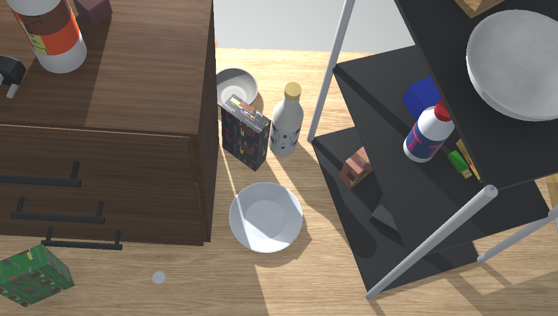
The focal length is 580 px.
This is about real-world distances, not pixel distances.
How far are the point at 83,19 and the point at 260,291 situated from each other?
60.8 centimetres

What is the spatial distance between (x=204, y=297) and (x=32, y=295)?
30.6cm

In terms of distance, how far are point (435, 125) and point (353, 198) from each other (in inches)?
15.71

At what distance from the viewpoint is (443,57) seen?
2.171ft

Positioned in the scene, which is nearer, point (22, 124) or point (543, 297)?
point (22, 124)

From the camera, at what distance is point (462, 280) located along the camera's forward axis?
1155mm

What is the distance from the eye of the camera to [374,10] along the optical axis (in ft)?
7.748

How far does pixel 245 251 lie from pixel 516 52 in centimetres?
66.5

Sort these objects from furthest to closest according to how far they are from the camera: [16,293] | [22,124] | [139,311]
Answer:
[139,311] → [16,293] → [22,124]

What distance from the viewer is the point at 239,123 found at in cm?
107.4

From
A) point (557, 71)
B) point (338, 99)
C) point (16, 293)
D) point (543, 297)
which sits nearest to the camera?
point (557, 71)

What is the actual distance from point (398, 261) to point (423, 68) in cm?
39.2

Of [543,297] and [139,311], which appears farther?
[543,297]

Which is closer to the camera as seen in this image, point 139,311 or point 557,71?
point 557,71

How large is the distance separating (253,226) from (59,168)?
465 mm

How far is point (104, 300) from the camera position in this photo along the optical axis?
1087mm

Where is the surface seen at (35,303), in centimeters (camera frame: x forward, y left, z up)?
(107.5, 45.3, -27.0)

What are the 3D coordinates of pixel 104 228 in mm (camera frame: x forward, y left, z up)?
(1047, 315, -128)

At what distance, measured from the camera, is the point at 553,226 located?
3.995 ft

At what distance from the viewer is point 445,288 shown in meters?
1.147

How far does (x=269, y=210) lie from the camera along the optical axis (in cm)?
117.9

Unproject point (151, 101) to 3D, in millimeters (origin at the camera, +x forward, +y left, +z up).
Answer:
(720, 159, 71)

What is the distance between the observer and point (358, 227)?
1.175 metres
